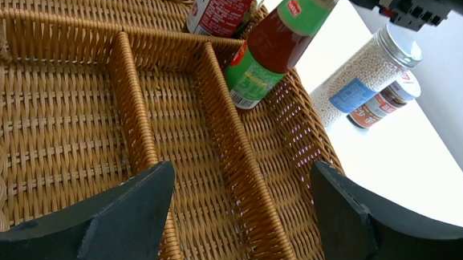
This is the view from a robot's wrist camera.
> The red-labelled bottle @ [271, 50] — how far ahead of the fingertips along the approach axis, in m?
Around 0.16 metres to go.
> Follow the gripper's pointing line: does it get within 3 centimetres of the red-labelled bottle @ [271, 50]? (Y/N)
N
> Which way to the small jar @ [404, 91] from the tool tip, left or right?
It's right for the small jar @ [404, 91].
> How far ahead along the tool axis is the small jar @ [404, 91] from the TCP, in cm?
23 centimetres along the approach axis.
